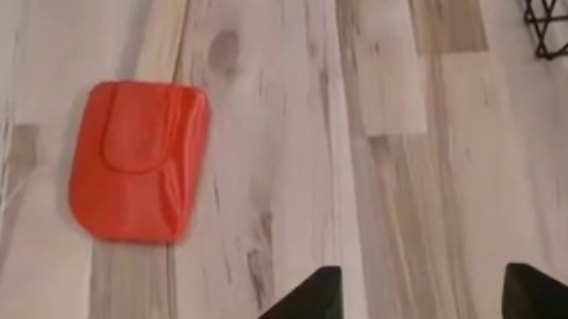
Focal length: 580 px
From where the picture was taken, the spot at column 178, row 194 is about 11.8 inches away.
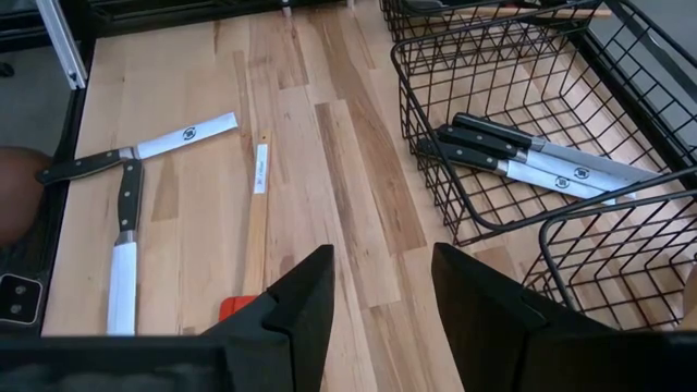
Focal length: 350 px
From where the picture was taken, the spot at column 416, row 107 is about 12.9 inches away.
